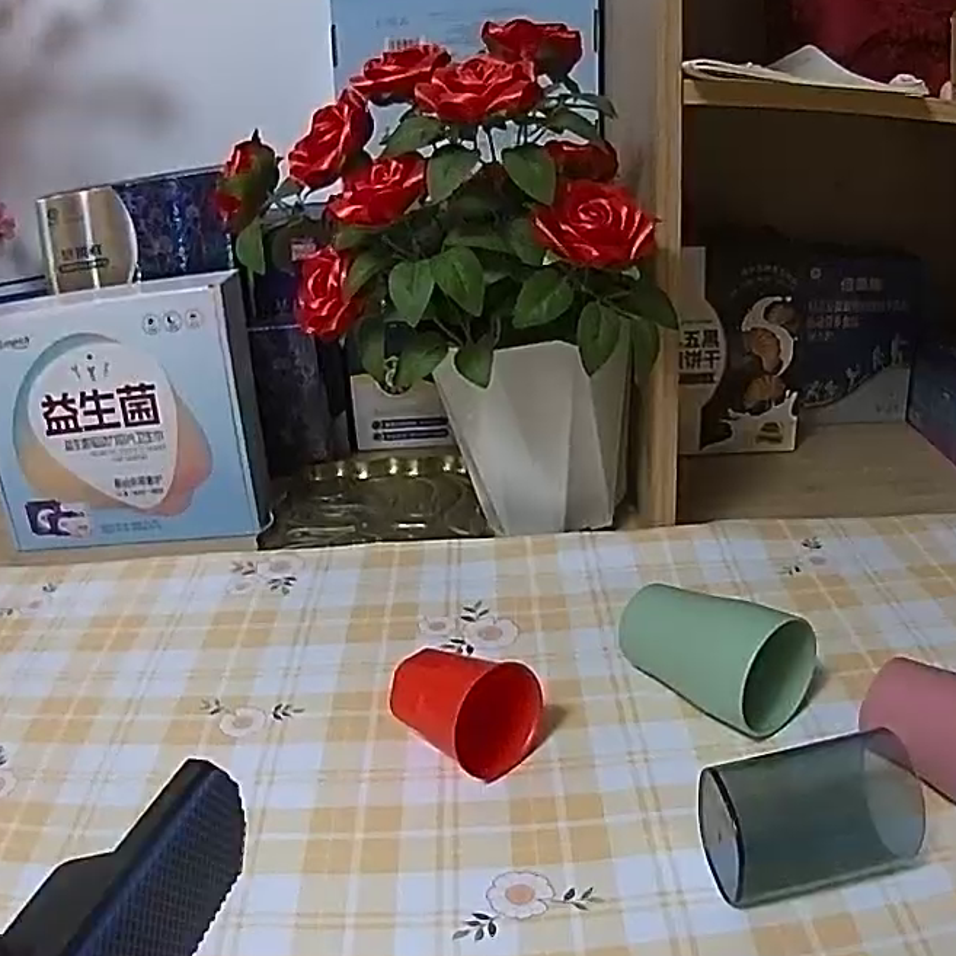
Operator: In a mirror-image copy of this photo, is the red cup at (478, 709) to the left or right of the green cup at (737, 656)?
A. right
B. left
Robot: A
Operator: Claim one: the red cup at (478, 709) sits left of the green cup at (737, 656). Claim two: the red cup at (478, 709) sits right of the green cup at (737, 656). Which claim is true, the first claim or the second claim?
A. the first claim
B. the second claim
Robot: A
